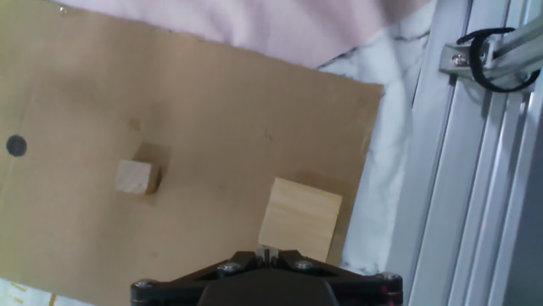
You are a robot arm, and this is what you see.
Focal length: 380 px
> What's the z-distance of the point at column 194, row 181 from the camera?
Roughly 39.4 centimetres
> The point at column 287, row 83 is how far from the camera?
Roughly 40.3 centimetres
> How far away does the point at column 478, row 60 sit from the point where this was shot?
Roughly 37.8 centimetres
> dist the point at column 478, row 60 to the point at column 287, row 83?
Roughly 19.0 centimetres
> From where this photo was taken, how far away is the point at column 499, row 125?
Roughly 40.8 centimetres
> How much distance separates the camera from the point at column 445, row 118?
Roughly 40.7 centimetres
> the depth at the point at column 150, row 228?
Roughly 39.1 centimetres
